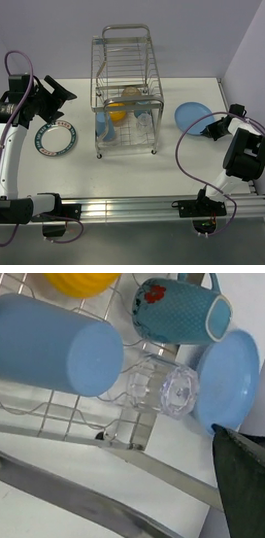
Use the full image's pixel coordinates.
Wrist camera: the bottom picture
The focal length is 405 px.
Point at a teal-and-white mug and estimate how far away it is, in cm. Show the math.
Pixel: (182, 311)
Edge pixels: (137, 330), (221, 293)
Span in pixels = sqrt((221 - 137)^2 + (330 - 293)^2) = 92 px
Real span: about 11.3 cm
Distance = focal length * real span / span in pixels = 405 * 11.3 / 92 = 49.7 cm
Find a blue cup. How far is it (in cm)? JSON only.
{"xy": [51, 350], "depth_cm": 30.9}
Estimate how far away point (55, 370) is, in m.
0.310
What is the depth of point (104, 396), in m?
0.589
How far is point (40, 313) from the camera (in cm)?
33.6
